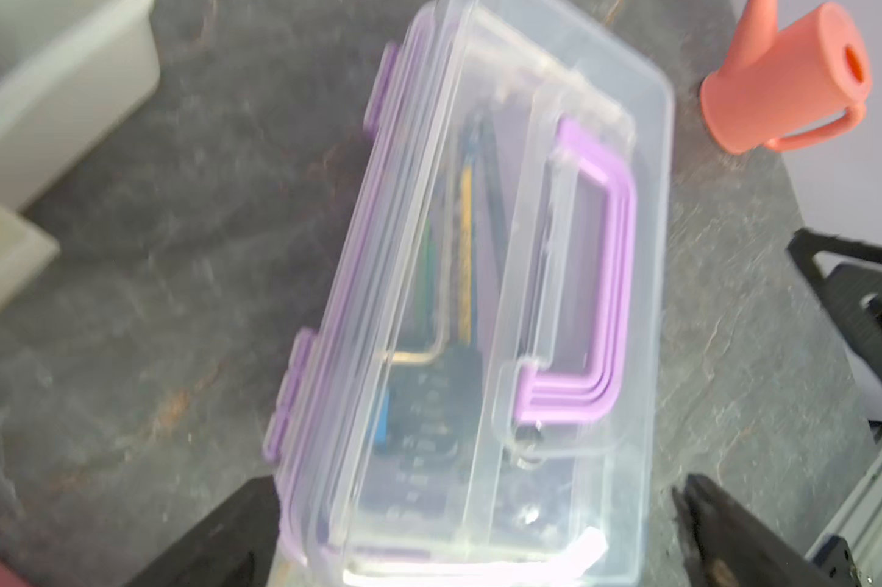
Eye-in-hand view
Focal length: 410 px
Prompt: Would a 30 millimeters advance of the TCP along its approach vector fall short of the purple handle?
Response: yes

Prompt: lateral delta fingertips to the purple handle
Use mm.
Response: 39 right

